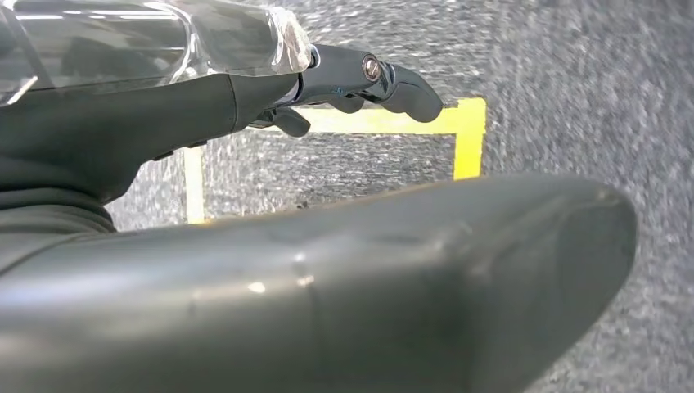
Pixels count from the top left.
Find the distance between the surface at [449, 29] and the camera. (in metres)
0.515
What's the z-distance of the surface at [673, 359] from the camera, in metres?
0.515
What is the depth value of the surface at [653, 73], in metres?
0.454
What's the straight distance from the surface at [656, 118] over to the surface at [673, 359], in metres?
0.352
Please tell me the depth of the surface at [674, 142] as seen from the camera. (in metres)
0.462
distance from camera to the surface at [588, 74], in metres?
0.475
